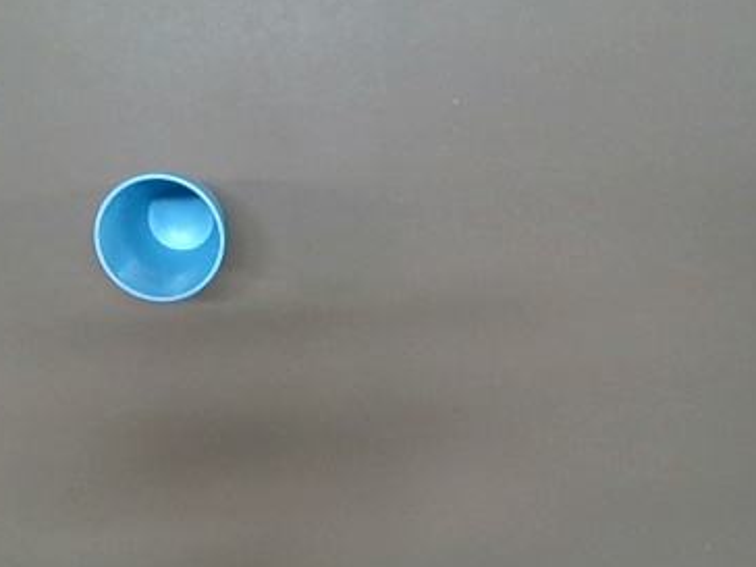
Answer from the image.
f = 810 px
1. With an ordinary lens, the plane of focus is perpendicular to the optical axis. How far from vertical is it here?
76 degrees.
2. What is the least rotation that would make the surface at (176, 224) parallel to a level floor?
2 degrees.
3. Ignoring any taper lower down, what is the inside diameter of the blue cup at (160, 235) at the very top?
7.3cm.
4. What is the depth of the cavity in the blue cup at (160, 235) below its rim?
9.5cm.
